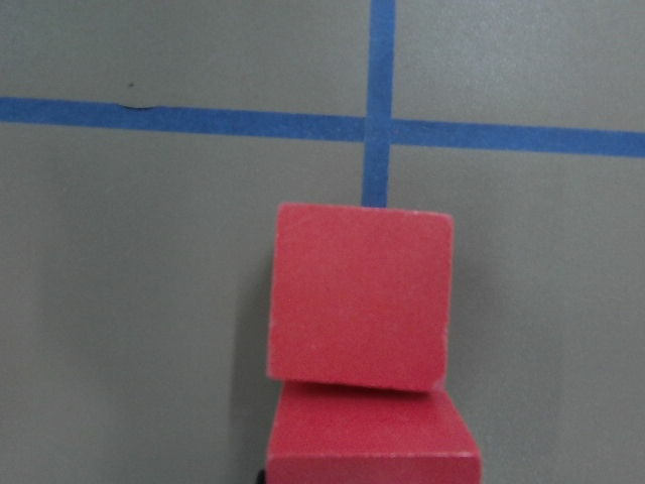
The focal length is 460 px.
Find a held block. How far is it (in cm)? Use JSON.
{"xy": [369, 435], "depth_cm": 11.6}
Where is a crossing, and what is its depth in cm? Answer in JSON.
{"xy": [380, 127], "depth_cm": 18.2}
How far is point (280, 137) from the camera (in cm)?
18.3
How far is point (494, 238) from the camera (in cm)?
18.0
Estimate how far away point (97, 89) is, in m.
0.19
